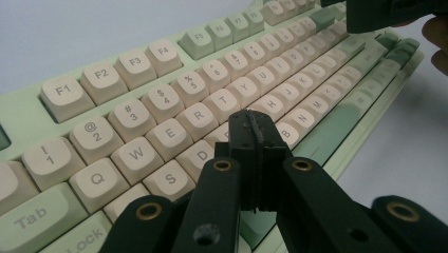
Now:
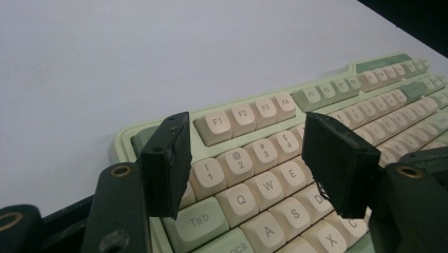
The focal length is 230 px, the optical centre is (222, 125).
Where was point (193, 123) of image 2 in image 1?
[39, 98]
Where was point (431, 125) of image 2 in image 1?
[340, 50]
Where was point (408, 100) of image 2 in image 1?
[318, 27]
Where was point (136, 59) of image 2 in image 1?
out of view
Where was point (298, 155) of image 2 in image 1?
[182, 111]
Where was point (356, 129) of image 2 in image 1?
[255, 68]
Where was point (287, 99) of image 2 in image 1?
[166, 47]
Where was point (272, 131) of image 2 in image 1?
[150, 88]
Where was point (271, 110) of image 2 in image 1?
[142, 63]
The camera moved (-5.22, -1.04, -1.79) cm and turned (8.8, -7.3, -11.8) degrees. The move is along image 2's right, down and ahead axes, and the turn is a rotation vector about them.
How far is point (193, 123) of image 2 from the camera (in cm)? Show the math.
Match in image 1: (39, 98)
Lens distortion: small
Corrected for the turn = (39, 98) rotated by (-8.8, 7.3, 11.8) degrees = (90, 104)
Parallax in x = 90 - 193 = -103 px
Pixels from centre = 90 - 222 = -132 px
Depth = (focal length · move right - pixels from centre · move ahead) / parallax = (230 · (-5.22) - (-132) · (-1.79)) / (-103) = (-1200.6 - 236.28) / (-103) = -1436.88 / (-103) = 14.0 cm
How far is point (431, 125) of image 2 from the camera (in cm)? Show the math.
Match in image 1: (340, 50)
Lens distortion: small
Corrected for the turn = (340, 50) rotated by (-8.8, 7.3, 11.8) degrees = (386, 113)
Parallax in x = 386 - 431 = -45 px
Pixels from centre = 386 - 222 = 164 px
Depth = (focal length · move right - pixels from centre · move ahead) / parallax = (230 · (-5.22) - 164 · (-1.79)) / (-45) = (-1200.6 - (-293.56)) / (-45) = -907.04 / (-45) = 20.2 cm
